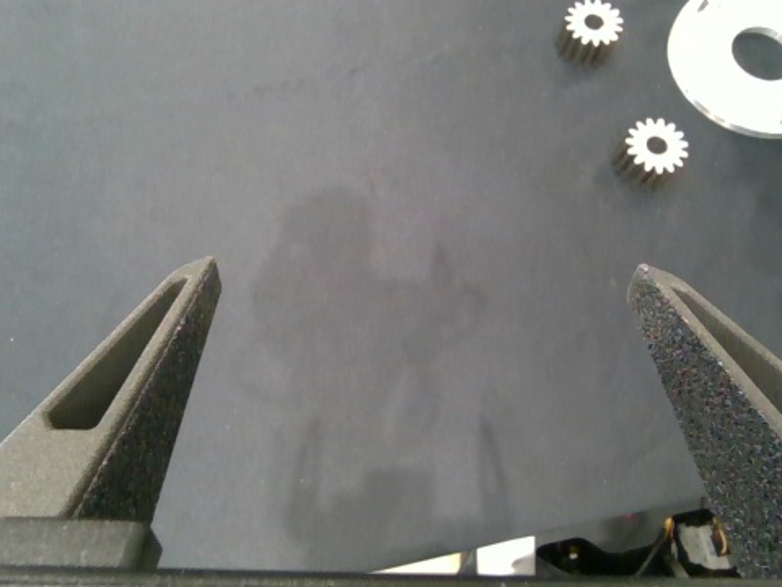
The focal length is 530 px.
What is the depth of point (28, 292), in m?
0.36
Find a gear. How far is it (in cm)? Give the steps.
Pixel: (650, 154)
Opposite edges: (628, 132), (670, 173)
Size in pixels = sqrt((670 - 628)^2 + (173 - 132)^2) = 59 px
True size: about 4.0 cm
Distance = focal length * true size / size in pixels = 530 * 4.0 / 59 = 35.9 cm
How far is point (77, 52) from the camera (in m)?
0.41
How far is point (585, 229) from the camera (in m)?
0.37
